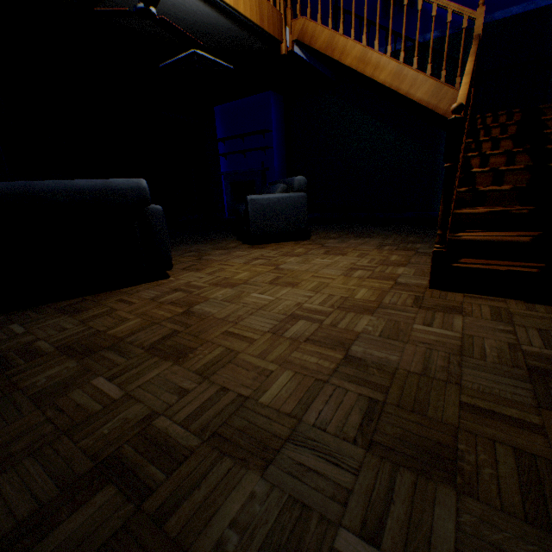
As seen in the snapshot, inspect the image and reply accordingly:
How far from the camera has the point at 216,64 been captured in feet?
17.5

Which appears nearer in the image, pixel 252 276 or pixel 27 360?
pixel 27 360

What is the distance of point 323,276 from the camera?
270 centimetres

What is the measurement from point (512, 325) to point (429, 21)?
6.76m

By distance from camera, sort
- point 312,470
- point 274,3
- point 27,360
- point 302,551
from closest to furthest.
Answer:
point 302,551
point 312,470
point 27,360
point 274,3

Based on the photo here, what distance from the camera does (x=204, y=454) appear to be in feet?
3.06

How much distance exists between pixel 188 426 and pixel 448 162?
7.42 ft

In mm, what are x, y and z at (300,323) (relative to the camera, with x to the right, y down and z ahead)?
(159, 310, 1788)

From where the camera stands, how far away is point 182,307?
7.08 ft

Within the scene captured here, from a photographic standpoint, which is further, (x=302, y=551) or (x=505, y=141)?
(x=505, y=141)

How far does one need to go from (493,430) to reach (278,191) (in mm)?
4090

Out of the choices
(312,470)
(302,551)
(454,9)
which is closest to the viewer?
(302,551)

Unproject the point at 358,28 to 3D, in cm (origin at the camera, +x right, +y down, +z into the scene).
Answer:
(183, -550, 612)

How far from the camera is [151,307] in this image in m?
2.20

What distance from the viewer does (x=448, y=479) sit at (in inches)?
32.0

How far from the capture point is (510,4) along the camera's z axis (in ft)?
15.8

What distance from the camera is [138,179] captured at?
8.38 feet

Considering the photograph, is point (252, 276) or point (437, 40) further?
point (437, 40)

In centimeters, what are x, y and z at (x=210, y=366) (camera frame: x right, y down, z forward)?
(-33, 46, 141)

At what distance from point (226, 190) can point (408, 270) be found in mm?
6808

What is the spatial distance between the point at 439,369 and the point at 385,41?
288 inches

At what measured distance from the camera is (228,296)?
7.65 ft

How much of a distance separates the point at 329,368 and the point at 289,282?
4.31 feet
